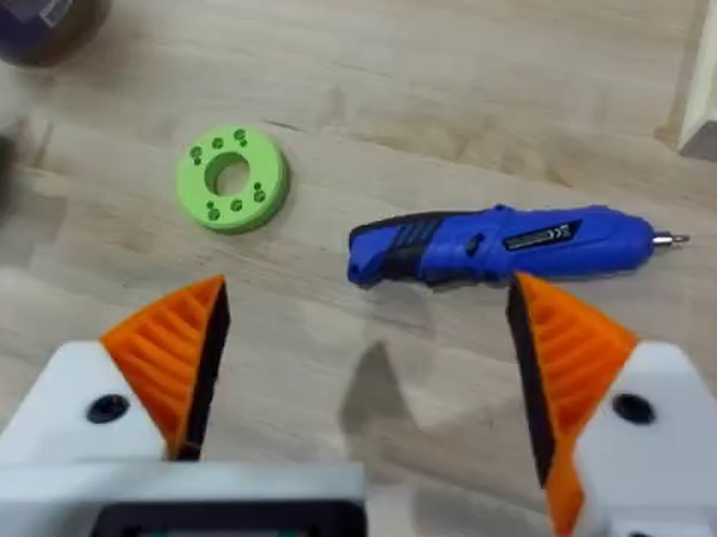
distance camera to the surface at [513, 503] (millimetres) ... 361
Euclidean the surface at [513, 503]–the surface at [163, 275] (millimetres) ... 309
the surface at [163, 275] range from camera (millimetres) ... 441
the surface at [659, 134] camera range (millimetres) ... 404
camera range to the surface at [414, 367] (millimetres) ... 392
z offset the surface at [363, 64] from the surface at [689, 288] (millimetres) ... 83
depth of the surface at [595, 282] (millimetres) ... 386
